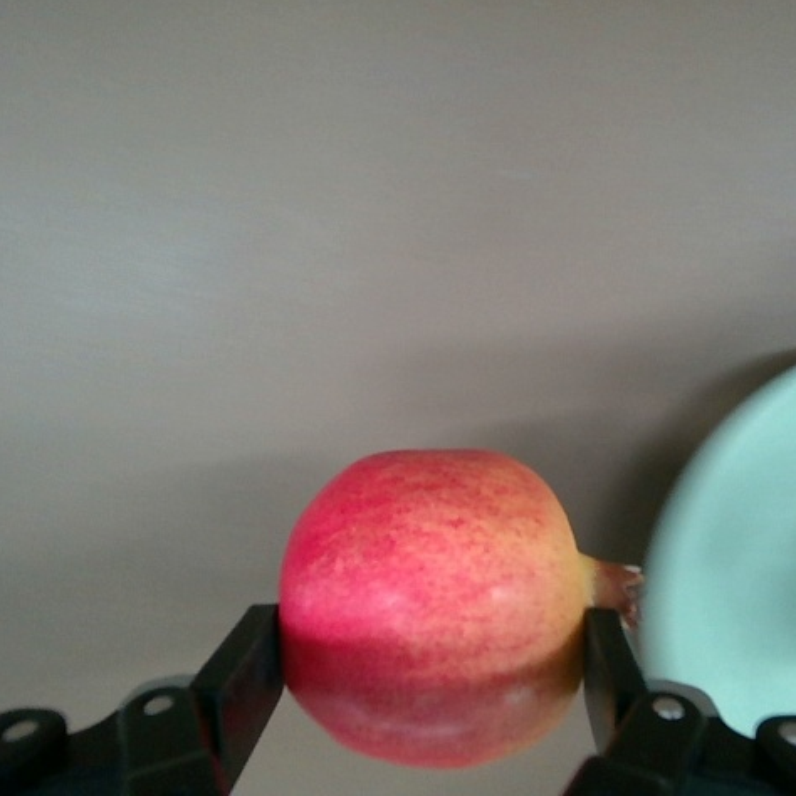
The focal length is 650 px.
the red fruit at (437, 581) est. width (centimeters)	7.0
